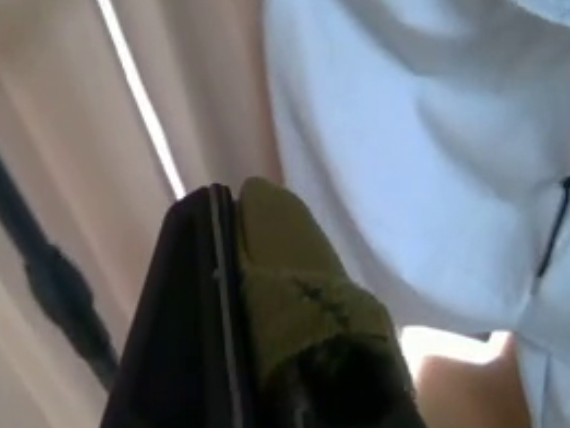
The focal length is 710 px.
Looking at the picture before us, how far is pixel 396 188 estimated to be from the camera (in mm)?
610

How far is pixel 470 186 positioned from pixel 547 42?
152 millimetres

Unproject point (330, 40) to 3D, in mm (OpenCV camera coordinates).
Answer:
(33, -136, 573)

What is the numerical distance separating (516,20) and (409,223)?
0.205 meters

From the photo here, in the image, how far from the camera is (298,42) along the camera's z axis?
577 millimetres

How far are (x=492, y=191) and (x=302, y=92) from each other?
0.168 meters

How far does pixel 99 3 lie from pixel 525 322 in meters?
0.421

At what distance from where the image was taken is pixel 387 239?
62.2 centimetres

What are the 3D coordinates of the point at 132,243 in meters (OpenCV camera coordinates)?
(-0.182, 0.035, 0.820)

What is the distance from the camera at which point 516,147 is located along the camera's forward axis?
53.2cm

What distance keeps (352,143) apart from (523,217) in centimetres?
14.5

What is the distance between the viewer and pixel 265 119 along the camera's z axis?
75.8 cm

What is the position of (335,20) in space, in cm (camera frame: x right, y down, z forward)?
(3.6, -14.9, 56.3)

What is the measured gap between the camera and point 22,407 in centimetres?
97.6

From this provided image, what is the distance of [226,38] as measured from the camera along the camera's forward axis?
678mm

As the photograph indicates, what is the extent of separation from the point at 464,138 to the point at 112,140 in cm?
32.6

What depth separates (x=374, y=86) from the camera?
59.0 cm

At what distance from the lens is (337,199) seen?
2.168 ft
